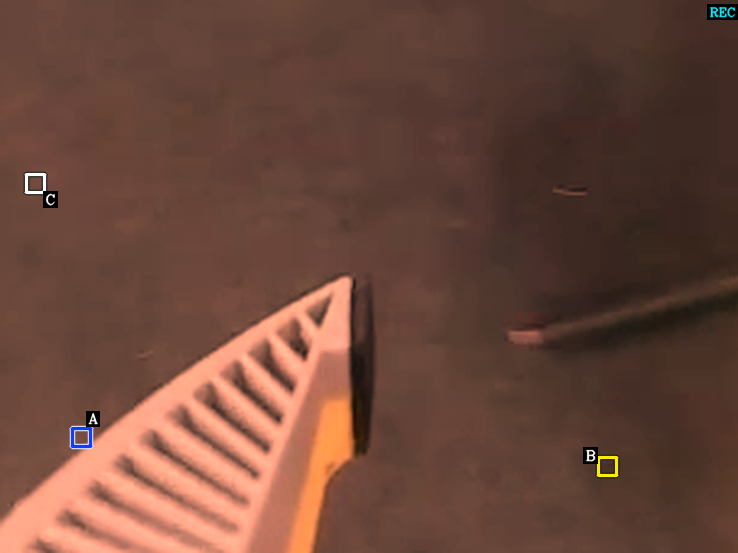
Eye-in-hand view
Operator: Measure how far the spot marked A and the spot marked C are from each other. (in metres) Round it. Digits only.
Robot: 0.04
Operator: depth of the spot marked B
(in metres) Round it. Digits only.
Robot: 0.16
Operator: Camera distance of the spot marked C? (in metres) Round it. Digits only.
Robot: 0.18
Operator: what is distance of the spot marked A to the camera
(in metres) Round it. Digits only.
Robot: 0.18
